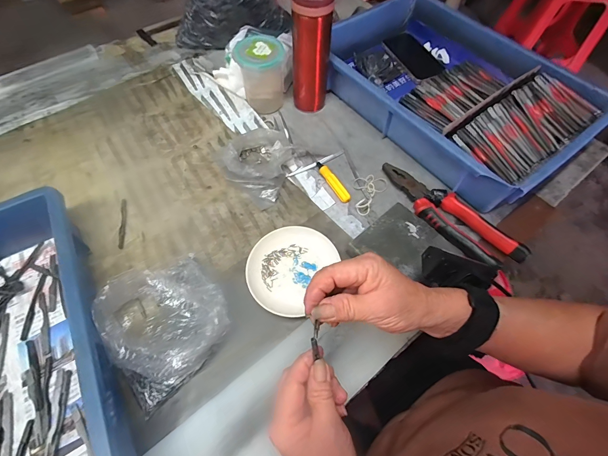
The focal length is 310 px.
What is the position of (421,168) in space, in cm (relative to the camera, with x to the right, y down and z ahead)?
(19.3, -9.8, 50.9)

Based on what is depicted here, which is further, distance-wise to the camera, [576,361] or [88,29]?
[88,29]

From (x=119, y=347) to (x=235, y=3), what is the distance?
59.2 cm

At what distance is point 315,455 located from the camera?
0.234 meters

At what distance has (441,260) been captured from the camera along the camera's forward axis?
1.039 ft

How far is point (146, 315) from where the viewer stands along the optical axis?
0.387 m

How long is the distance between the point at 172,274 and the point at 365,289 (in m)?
0.258

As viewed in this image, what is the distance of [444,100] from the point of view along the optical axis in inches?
21.37

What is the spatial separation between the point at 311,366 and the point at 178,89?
557 millimetres

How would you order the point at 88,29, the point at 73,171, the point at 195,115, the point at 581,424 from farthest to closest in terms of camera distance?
the point at 88,29 > the point at 195,115 > the point at 73,171 > the point at 581,424

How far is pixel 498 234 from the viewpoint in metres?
0.417

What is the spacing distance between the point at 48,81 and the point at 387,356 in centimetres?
75.3

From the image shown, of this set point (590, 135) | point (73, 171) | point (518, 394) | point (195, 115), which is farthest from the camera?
point (195, 115)

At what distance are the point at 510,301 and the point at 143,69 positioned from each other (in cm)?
71.9

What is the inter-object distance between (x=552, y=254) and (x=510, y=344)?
41.88 inches

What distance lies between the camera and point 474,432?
268 mm

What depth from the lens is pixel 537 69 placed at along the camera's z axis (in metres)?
0.532

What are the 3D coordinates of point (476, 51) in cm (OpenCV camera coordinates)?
(33.5, -34.3, 59.7)

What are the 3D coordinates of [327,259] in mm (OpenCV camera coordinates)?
(31, 42, 408)

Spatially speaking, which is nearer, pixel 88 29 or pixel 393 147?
pixel 393 147

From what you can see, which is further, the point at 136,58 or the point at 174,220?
the point at 136,58

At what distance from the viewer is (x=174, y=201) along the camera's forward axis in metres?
0.464

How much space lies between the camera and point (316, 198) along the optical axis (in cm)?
47.3
